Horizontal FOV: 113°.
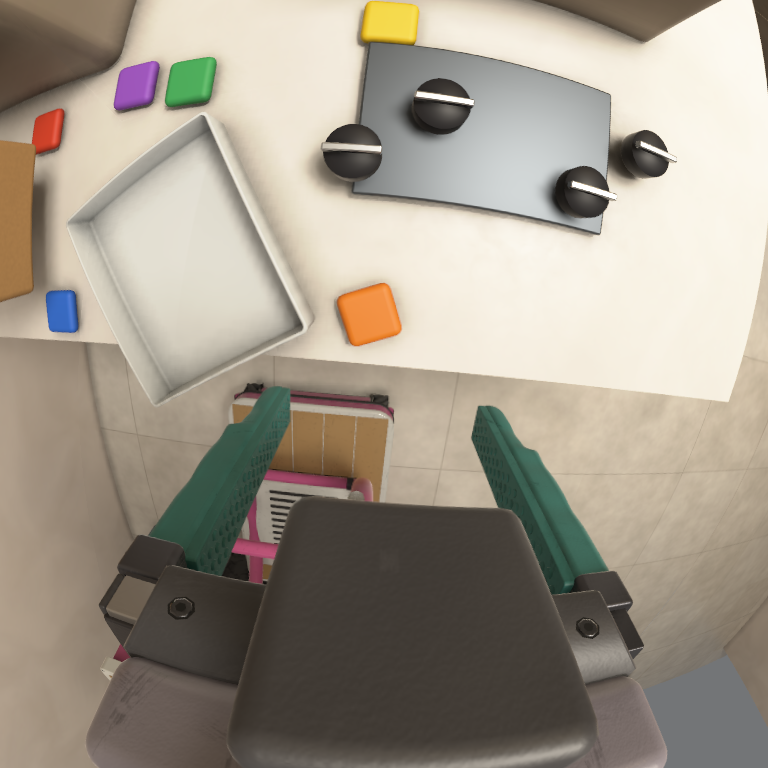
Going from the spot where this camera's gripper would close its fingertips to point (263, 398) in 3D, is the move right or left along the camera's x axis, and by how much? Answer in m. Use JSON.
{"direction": "left", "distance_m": 0.047}

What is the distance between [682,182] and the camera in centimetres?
35.0

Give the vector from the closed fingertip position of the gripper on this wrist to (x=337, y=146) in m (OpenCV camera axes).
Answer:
(-0.041, -0.227, 0.136)

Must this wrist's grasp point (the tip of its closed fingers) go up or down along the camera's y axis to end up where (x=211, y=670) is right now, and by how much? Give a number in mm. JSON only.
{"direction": "down", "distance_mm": 27}

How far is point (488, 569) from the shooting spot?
1.52 inches

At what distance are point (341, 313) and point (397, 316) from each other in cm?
5.9

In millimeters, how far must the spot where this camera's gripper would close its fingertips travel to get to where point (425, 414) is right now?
1140

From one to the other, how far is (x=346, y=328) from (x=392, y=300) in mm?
57

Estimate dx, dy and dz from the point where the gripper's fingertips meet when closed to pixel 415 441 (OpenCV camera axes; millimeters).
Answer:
(109, 186, 1166)

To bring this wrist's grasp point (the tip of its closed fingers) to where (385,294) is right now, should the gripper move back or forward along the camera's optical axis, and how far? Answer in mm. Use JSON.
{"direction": "forward", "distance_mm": 228}

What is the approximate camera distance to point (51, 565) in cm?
94.3

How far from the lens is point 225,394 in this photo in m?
1.27

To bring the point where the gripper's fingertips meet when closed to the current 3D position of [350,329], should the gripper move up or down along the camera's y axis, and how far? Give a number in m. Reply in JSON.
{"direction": "up", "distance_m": 0.071}

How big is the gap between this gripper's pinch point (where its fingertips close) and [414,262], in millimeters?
275

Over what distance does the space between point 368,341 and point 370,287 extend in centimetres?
5.8

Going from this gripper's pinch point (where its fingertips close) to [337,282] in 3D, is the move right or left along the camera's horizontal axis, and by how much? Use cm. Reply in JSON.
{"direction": "left", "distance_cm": 5.0}

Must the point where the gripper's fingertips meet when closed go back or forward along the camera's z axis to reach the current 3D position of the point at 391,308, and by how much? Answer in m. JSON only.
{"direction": "forward", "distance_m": 0.234}

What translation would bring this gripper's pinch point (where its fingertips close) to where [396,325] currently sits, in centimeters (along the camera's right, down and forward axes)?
(1.4, -7.5, 24.1)

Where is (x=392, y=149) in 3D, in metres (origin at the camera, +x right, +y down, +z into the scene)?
(0.009, -0.236, 0.343)

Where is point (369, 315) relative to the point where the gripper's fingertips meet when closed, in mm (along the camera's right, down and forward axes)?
(-15, -85, 236)
